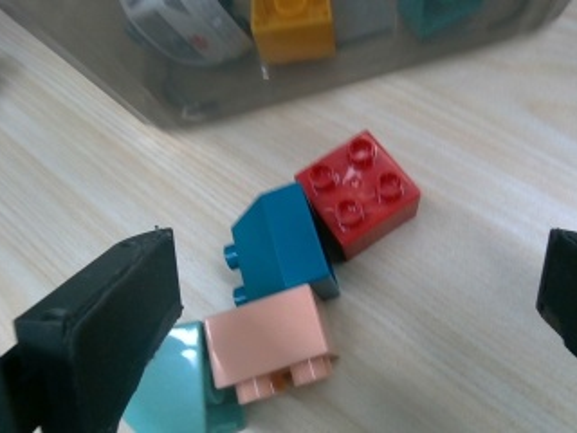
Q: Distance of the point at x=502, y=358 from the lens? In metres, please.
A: Roughly 0.118 metres from the viewpoint.
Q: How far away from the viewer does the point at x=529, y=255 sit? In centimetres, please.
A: The point at x=529, y=255 sits about 12.8 centimetres away.
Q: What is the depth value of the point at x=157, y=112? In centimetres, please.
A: Looks like 16.1 centimetres.
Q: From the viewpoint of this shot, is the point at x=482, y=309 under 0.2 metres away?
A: Yes
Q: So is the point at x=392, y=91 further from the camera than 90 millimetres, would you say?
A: Yes
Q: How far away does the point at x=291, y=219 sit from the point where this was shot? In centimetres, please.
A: Around 11.7 centimetres.
